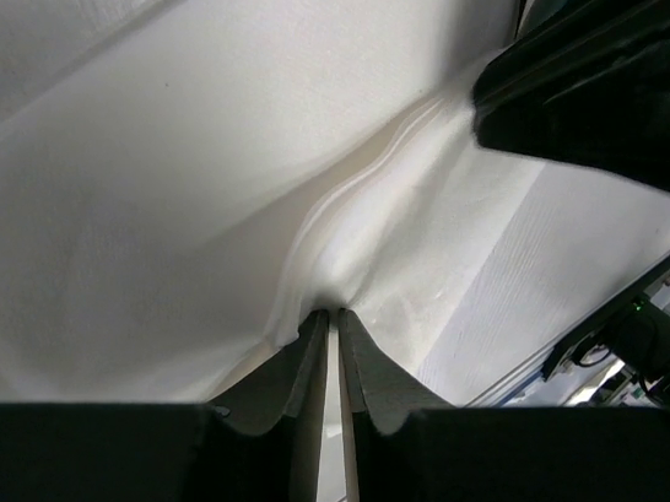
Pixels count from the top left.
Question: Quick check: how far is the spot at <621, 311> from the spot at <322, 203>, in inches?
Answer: 17 inches.

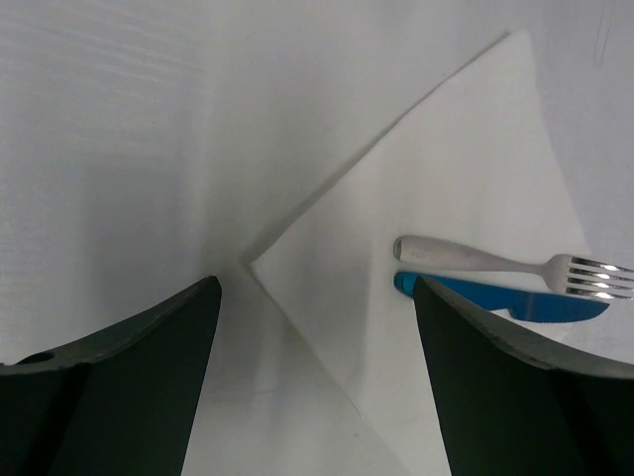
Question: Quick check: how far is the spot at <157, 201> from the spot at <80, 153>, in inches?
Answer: 1 inch.

